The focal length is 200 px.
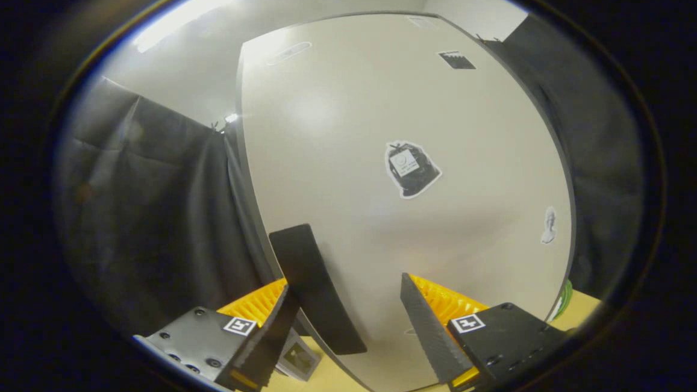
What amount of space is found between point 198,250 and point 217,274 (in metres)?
0.13

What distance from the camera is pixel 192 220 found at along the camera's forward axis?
22.70 inches

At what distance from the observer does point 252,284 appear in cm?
68.2

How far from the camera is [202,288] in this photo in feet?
1.65

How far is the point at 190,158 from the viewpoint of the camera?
61.1 cm

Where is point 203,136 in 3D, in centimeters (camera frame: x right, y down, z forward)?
(-66.6, -31.4, 68.6)

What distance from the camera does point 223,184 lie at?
0.73m

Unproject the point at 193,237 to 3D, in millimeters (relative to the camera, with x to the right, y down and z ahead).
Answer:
(-590, 176, 558)

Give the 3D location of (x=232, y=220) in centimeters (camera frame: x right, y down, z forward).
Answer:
(-48.8, 11.3, 72.1)

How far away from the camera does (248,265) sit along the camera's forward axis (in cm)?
70.5

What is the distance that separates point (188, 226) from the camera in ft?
1.81

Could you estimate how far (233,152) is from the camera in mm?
757

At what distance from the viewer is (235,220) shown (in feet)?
2.41
